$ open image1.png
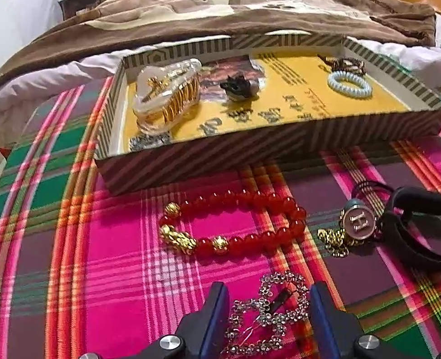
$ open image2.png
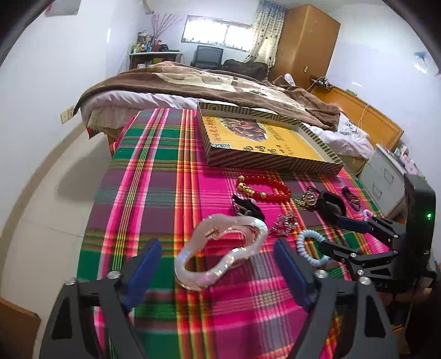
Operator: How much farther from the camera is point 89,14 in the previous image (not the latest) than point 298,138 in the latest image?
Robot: 42.3 cm
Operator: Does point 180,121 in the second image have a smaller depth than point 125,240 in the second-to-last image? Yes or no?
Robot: No
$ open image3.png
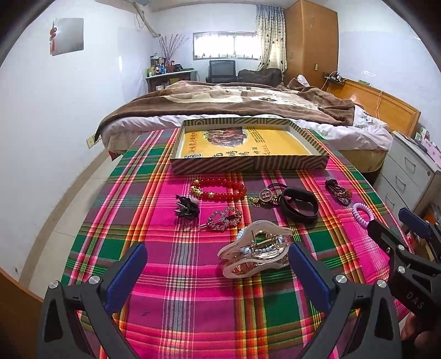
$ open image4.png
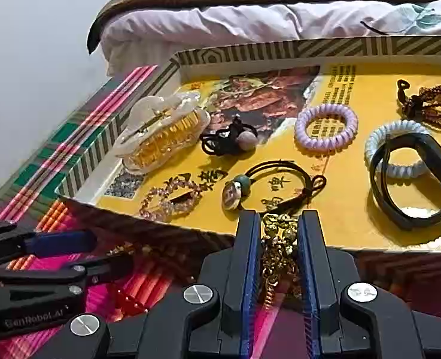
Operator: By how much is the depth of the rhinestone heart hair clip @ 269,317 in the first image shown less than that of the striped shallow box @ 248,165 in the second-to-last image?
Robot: 18.5 cm
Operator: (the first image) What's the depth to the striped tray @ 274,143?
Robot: 19.4 cm
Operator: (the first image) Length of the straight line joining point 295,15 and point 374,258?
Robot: 96.8 cm
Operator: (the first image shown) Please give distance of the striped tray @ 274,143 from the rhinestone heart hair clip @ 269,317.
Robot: 12.0 cm
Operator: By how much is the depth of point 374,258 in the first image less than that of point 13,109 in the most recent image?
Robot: 114.1 cm
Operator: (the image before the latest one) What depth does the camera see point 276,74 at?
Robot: 205.3 cm
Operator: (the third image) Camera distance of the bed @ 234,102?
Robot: 93.5 cm
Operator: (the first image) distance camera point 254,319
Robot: 11.6 cm
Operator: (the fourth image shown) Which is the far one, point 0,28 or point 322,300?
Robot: Point 0,28
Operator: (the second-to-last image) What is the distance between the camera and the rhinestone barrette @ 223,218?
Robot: 21.6 cm
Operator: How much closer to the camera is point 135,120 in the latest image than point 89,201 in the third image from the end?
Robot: 40.6 cm
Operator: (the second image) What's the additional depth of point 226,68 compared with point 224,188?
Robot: 179.4 cm
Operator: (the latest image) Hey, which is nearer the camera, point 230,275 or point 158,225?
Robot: Point 230,275
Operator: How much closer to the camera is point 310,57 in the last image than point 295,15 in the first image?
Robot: 50.0 cm
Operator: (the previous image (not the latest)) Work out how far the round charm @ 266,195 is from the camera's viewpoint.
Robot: 24.4 cm
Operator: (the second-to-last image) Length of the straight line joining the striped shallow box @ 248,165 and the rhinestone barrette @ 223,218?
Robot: 12.7 cm
